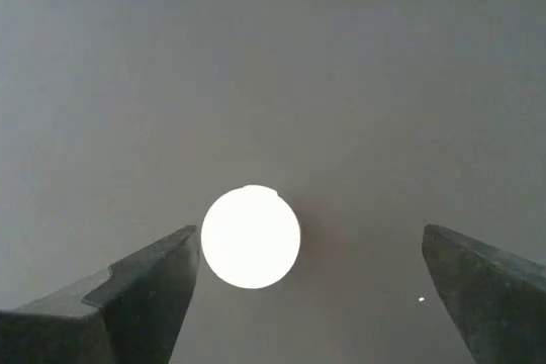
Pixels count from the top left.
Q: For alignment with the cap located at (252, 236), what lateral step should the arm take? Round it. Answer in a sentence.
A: For the fingers to line up with the cap located at (252, 236), the hand should shift 2cm left.
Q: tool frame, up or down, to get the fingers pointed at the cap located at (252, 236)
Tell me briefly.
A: You'd move down.
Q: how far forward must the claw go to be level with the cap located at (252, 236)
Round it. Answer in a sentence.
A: Moving straight along its axis, the tool tip reaches the level of the cap located at (252, 236) after 4cm.
